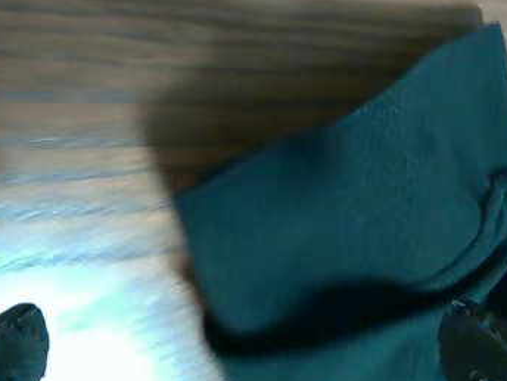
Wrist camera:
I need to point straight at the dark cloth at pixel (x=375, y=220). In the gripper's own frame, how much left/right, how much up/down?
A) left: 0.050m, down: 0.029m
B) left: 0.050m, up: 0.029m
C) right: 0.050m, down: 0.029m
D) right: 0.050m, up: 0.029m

C

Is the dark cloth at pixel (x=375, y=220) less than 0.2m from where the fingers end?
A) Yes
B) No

A

